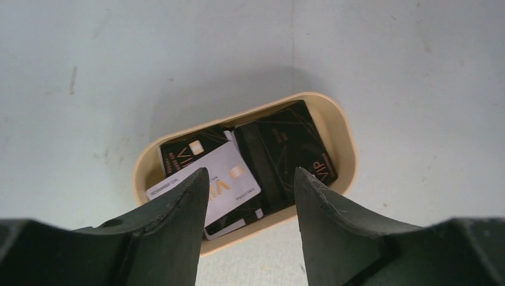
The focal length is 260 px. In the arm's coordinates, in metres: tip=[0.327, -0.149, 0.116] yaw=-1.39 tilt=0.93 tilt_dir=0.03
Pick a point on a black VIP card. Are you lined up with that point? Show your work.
Black VIP card: pixel (181, 152)
Going straight down, the gripper lands at: (234, 167)
Gap right in the picture: about -0.045 m
Gap up in the picture: about 0.013 m
Picture right, in the arm's axes = (cos(yaw), sin(yaw)) = (cos(-1.39), sin(-1.39)) = (0.180, -0.984)
Picture up, in the arm's axes = (-sin(yaw), cos(yaw)) = (0.984, 0.180)
Move = gap right * picture right + gap up * picture up = -0.045 * (0.180, -0.984) + 0.013 * (0.984, 0.180) = (0.005, 0.047) m
Goal = tip + move = (0.327, -0.149) + (0.005, 0.047) = (0.332, -0.102) m
Distance to move = sqrt(0.005^2 + 0.047^2) = 0.047 m
Lined up (within 0.02 m)? 0.047 >= 0.02, so no
